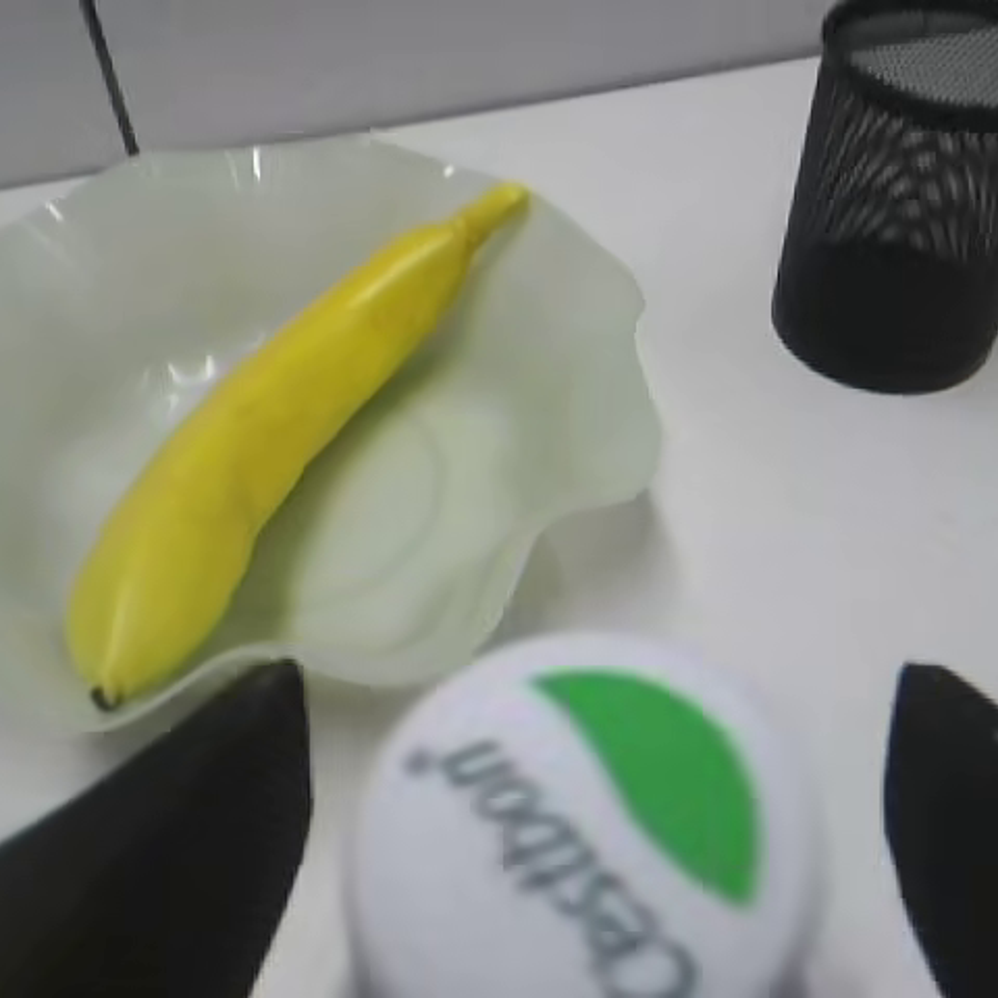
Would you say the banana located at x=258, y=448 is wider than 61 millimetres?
No.
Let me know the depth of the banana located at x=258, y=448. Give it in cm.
26.7 centimetres.
